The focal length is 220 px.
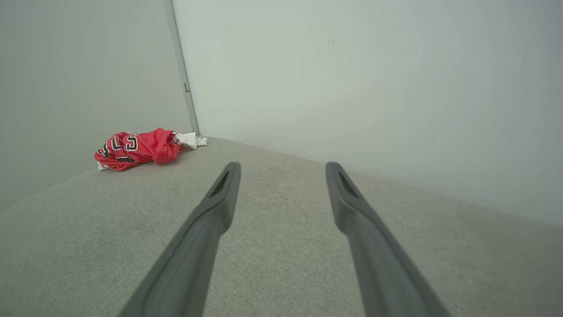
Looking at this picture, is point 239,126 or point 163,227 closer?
point 163,227

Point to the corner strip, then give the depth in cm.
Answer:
(183, 79), 92.2 cm

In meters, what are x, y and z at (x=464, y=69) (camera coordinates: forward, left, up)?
(0.420, -0.374, 0.176)

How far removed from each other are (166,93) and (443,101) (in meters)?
0.94

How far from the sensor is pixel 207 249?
0.07m

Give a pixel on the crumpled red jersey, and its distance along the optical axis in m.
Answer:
(138, 149), 0.455 m

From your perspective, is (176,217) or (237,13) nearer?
(176,217)

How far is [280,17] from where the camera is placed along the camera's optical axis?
1.976ft

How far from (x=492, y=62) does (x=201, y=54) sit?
87.2 centimetres

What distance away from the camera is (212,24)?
2.454 ft

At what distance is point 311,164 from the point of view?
0.47m

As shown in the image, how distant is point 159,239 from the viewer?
0.27 meters

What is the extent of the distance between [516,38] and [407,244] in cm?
43.8

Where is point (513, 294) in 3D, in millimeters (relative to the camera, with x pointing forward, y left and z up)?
(192, -229, -137)

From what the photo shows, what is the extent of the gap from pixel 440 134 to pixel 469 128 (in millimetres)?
52

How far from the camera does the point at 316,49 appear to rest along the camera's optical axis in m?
0.58

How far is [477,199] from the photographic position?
1.583ft

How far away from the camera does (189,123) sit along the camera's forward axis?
99.5cm

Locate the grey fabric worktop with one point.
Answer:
[88, 247]

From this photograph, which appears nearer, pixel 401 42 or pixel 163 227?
pixel 163 227
